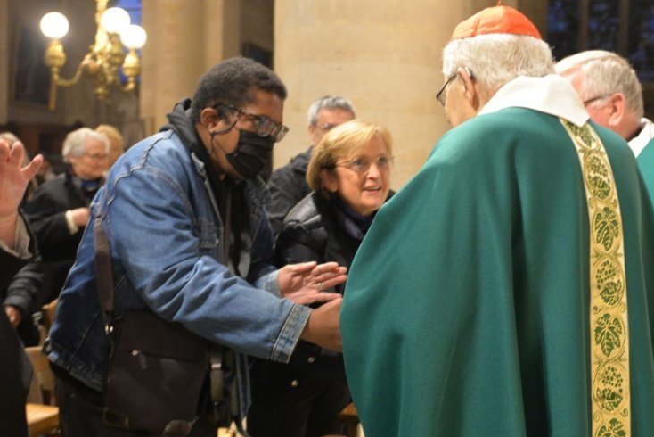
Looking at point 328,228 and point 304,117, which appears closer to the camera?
point 328,228

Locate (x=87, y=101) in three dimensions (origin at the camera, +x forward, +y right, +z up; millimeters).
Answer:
(20364, -5560, 2740)

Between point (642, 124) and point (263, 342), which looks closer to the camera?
point (263, 342)

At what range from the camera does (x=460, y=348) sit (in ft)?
5.25

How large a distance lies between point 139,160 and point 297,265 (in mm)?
505

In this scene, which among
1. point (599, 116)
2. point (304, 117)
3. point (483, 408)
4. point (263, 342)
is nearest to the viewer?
point (483, 408)

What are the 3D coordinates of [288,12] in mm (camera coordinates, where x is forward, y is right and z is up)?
(6212, -278, 1492)

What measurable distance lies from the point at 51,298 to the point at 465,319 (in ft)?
10.7

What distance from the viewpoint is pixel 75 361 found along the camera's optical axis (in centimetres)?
227

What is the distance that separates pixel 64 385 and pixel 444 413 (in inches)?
45.9

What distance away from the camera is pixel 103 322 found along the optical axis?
2.27 meters

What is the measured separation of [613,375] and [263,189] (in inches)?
50.8

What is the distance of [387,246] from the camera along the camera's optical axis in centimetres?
169

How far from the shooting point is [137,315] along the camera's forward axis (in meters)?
2.18

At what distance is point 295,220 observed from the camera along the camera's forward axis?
3.02 meters

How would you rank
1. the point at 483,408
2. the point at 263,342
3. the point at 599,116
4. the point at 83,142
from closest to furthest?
the point at 483,408 → the point at 263,342 → the point at 599,116 → the point at 83,142

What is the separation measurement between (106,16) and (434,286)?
29.6 ft

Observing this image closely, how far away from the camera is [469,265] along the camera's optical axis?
1600mm

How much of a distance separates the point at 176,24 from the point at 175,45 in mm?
329

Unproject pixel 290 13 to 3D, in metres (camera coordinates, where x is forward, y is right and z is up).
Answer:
(6.19, -0.26, 1.48)

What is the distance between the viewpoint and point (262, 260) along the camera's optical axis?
2.68 metres

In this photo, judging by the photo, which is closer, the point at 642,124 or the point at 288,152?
the point at 642,124

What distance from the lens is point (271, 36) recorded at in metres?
17.7
